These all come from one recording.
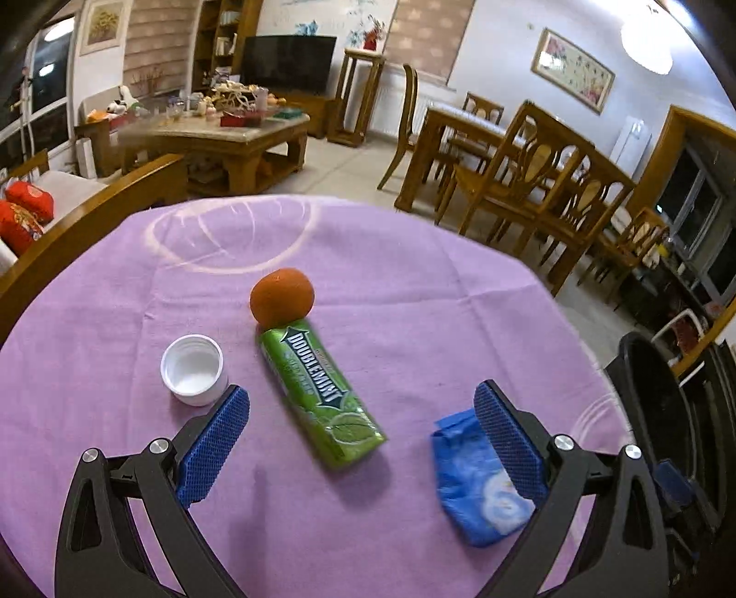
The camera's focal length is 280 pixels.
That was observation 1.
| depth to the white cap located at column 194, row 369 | 0.136 m |
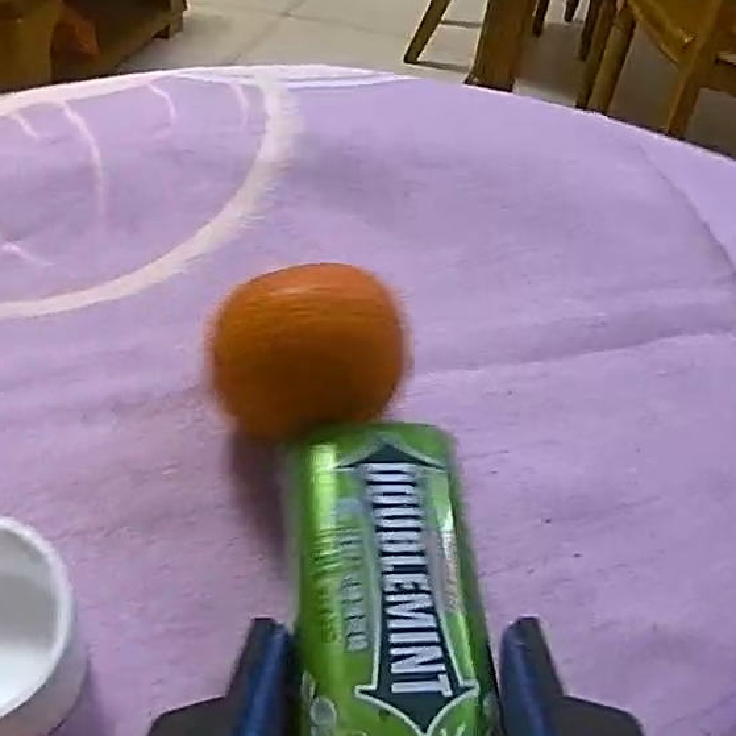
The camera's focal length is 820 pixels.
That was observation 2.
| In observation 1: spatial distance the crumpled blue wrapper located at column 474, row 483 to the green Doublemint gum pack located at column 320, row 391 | 0.099 m |
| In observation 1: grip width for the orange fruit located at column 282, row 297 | 0.036 m |
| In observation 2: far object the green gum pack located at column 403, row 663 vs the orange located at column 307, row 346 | The orange |
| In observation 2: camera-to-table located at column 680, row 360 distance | 0.184 m |
